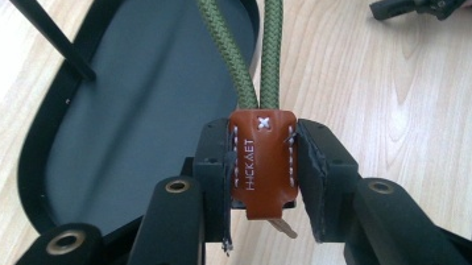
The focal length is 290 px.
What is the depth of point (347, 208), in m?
0.08
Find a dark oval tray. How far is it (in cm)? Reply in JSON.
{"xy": [112, 139], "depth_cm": 26.4}
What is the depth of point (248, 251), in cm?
25.9
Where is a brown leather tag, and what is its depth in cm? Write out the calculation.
Pixel: (261, 129)
Edges: (262, 109), (264, 217)
Size in the image = √((264 - 262)² + (217 - 109)²) = 108 px
Real size ≈ 3.6 cm
Depth = focal length × real size / size in the image = 290 × 3.6 / 108 = 9.7 cm
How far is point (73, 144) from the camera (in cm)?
25.9
